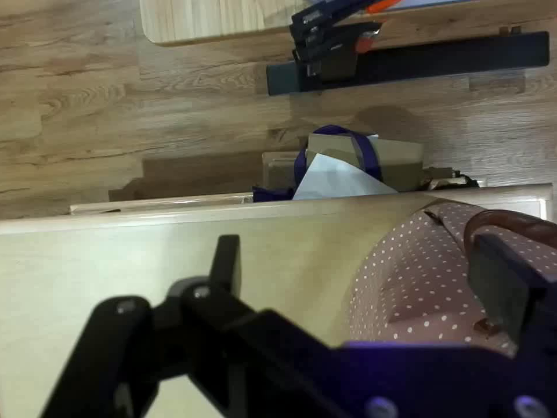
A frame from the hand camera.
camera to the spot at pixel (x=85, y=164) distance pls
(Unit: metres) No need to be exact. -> That's 1.56 m.
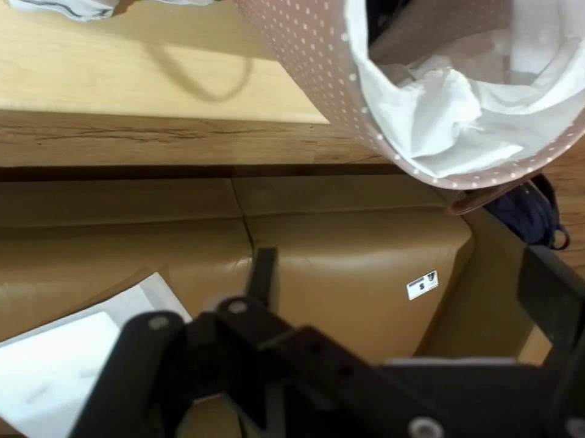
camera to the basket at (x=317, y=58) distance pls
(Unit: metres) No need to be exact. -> That's 0.30 m.
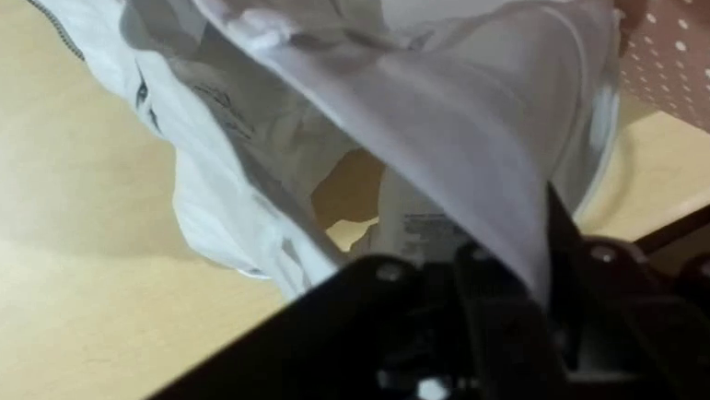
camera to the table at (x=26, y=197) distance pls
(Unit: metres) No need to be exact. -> That's 0.47 m.
